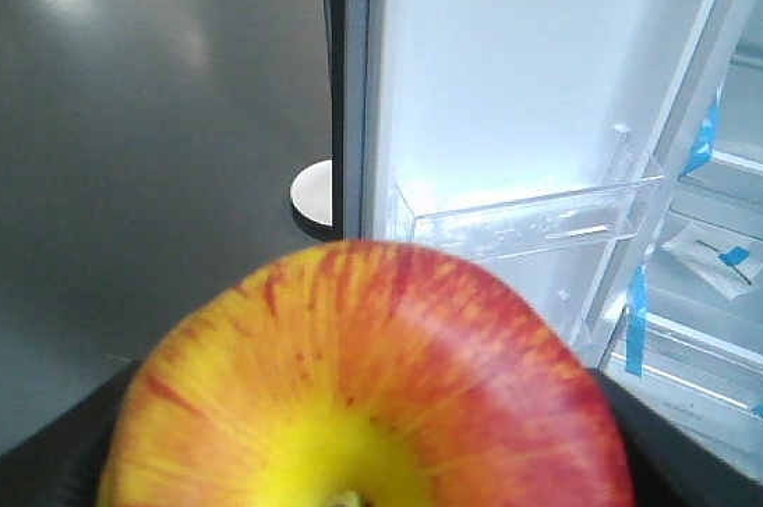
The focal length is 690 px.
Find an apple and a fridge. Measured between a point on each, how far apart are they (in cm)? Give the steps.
Apple: at (367, 425), depth ≈ 8.5 cm
Fridge: at (575, 112), depth ≈ 71.5 cm
Gap across the image ≈ 26.7 cm
Depth gap = 71.5 - 8.5 = 63.0 cm
Total distance = √(gap across the image² + depth gap²) = √(26.7² + 63.0²) = 68.4 cm
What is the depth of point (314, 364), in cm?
8.7
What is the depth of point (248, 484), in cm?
8.2
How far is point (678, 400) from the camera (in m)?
1.173
